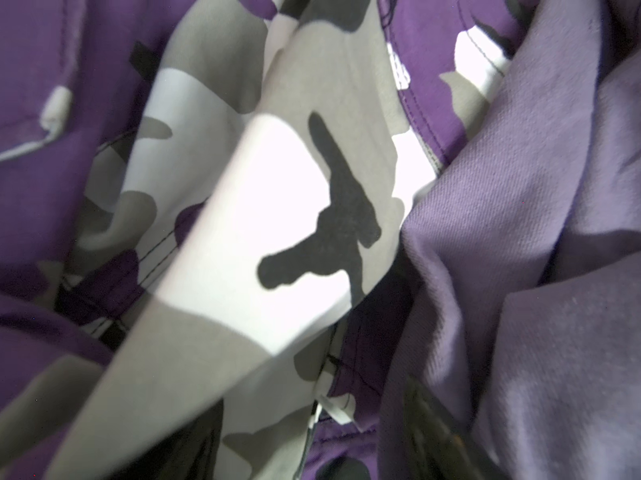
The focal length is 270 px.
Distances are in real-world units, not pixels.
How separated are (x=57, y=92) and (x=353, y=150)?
0.09 m

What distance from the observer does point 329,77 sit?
0.248 ft

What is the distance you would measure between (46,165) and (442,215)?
13.8cm

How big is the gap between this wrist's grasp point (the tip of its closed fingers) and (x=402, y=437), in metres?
0.04

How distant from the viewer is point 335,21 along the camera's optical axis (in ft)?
0.25

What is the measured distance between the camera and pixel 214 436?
0.08 m

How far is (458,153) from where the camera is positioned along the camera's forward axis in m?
0.13

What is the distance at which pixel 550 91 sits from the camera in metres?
0.12

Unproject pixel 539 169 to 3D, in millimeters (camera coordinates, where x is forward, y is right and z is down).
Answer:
(112, 88, -27)

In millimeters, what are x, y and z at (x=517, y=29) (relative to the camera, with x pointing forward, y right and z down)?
(144, 104, -105)

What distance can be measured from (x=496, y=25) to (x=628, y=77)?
0.06 m

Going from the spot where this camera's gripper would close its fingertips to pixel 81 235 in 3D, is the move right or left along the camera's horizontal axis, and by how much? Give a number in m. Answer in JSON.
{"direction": "left", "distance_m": 0.076}

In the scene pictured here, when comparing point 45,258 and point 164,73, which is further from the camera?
point 164,73

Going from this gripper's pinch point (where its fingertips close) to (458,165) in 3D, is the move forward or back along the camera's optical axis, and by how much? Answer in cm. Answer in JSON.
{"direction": "forward", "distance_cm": 2.0}

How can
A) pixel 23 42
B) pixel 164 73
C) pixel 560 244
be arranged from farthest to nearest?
pixel 560 244 → pixel 164 73 → pixel 23 42

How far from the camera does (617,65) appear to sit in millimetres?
130

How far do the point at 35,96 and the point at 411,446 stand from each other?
148mm

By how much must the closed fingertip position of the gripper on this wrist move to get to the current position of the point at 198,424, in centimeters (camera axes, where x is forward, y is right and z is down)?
(-2.4, -2.9, -0.2)

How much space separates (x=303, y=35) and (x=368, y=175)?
0.04 meters

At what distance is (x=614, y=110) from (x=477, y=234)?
0.263ft

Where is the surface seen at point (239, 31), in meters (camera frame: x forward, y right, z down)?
(0.111, -0.034, -0.082)

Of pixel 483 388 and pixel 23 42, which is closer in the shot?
pixel 23 42

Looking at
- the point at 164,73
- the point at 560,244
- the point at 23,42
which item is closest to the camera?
the point at 23,42

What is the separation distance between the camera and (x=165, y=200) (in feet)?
0.33

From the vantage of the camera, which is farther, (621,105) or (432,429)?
(621,105)

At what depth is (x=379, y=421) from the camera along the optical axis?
103 mm

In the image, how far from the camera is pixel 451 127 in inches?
5.11
